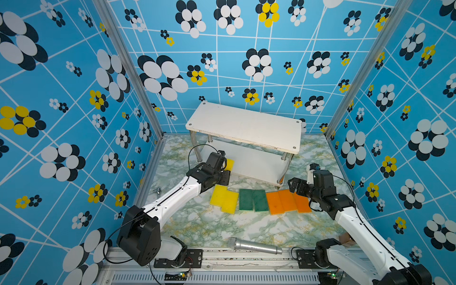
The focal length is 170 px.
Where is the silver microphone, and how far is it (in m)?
(234, 242), 0.758 m
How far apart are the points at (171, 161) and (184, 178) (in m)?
0.567
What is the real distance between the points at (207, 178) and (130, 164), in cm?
56.9
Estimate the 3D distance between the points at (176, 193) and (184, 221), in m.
0.418
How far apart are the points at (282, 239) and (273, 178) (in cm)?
29.2
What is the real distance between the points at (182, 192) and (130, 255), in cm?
19.1
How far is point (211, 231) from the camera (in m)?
0.830
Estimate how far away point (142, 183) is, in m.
1.044
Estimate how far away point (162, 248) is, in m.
0.534
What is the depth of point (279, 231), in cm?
82.8
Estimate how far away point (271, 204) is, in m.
0.896
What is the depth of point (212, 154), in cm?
65.0
